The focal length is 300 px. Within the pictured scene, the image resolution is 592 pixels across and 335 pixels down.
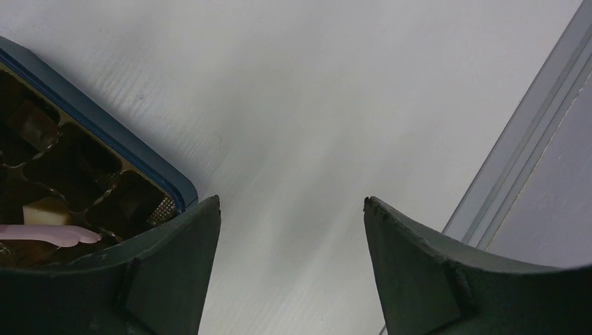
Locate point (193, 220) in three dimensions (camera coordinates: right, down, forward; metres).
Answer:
(-0.037, 0.019, 0.109)

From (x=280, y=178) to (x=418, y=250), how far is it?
0.170 m

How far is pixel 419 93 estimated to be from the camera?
0.867ft

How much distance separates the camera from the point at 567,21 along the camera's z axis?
0.286 meters

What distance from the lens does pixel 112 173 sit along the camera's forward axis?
0.204 m

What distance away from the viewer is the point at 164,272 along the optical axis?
0.278 feet

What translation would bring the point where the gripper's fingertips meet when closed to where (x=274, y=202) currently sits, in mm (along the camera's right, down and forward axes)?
(-15, 11, 97)

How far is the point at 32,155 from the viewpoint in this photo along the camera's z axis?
19.2 cm

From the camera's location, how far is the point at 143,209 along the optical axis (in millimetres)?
198

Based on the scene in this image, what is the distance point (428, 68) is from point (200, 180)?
0.714 feet

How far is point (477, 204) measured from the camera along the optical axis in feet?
0.946

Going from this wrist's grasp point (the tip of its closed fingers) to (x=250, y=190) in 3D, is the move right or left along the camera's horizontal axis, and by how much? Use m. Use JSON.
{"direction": "left", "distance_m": 0.033}

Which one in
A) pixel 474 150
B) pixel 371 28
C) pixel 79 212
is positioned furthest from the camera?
pixel 474 150

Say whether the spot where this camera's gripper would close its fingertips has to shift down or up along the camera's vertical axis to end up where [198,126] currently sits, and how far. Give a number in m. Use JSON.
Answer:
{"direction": "up", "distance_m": 0.049}

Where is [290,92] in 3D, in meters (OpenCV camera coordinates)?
(-0.003, -0.062, 0.245)

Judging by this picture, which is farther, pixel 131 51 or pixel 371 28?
pixel 371 28

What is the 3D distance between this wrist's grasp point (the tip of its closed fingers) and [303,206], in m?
0.103

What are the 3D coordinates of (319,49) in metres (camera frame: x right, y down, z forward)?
(0.021, -0.098, 0.248)

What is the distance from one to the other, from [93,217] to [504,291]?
205 mm

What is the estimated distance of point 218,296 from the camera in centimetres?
24.2

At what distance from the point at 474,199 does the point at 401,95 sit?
12.4 cm

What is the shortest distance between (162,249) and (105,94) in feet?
0.623

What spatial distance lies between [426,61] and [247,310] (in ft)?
0.862

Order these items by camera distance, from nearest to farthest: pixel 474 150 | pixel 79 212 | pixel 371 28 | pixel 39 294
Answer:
1. pixel 39 294
2. pixel 79 212
3. pixel 371 28
4. pixel 474 150

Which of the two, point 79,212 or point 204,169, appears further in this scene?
point 204,169

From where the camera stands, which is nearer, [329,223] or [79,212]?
[79,212]

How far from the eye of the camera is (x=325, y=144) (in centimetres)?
25.2
